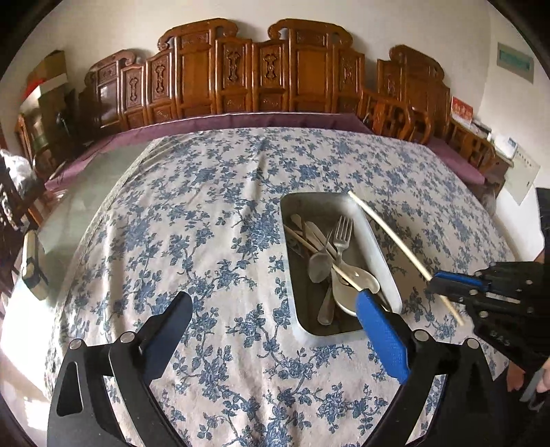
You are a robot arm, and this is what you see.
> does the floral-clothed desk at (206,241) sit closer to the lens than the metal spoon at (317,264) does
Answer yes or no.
No
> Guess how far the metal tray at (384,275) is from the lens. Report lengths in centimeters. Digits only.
23.0
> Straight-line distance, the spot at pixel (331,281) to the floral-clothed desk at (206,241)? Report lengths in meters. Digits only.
0.193
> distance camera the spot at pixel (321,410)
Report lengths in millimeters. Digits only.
164
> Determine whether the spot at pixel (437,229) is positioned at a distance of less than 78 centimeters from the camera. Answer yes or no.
Yes
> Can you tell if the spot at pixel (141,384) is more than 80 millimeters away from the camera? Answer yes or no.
No
